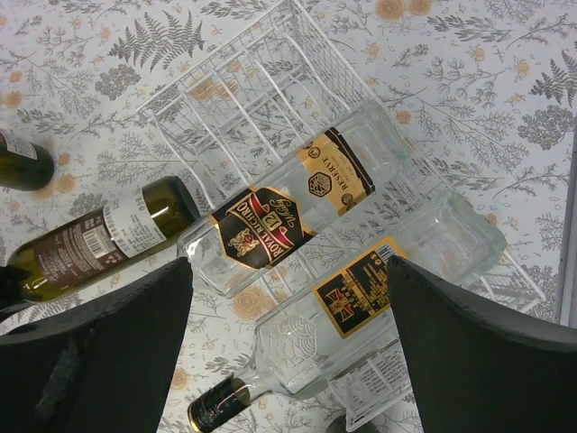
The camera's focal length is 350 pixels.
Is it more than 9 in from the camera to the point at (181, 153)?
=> yes
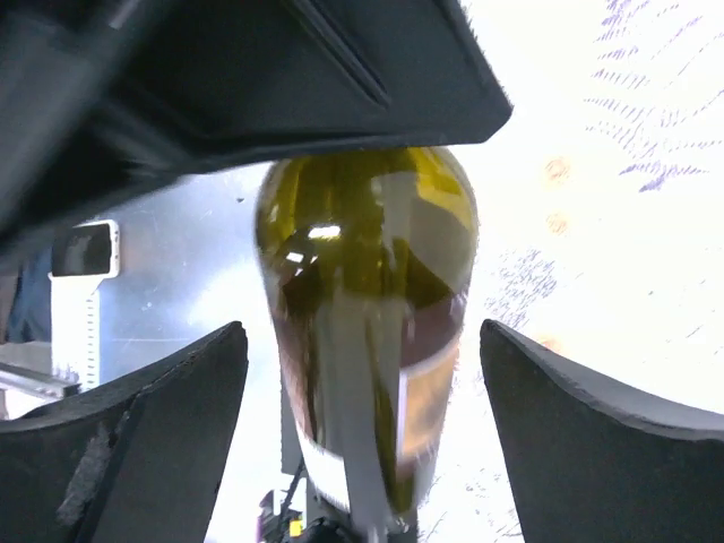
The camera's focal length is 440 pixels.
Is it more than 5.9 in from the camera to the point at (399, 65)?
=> no
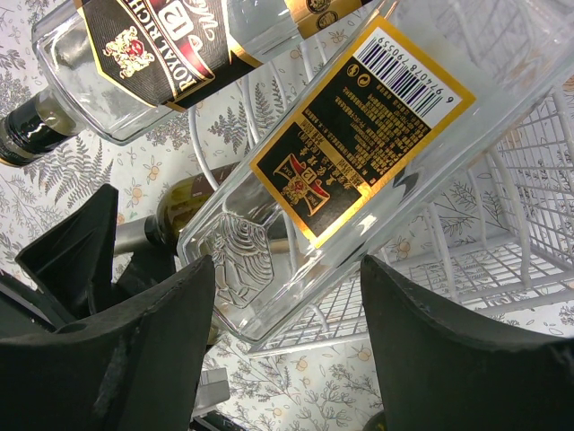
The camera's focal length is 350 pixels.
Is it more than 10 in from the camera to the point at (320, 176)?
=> no
